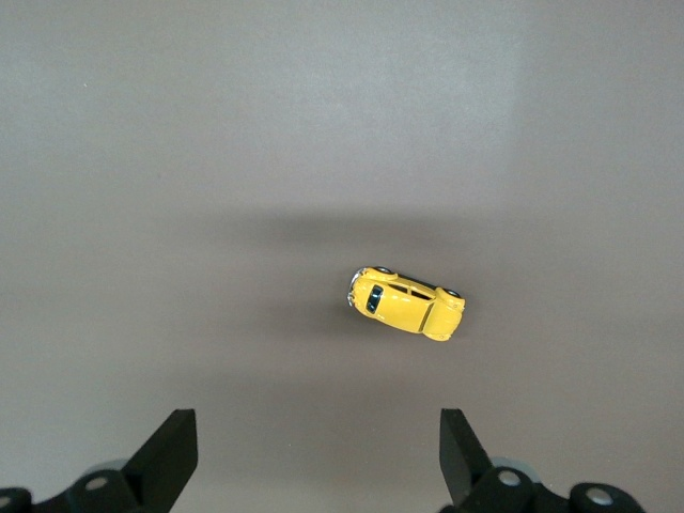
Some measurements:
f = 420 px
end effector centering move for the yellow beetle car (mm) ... 65 right, then 6 up
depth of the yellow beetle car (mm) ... 367
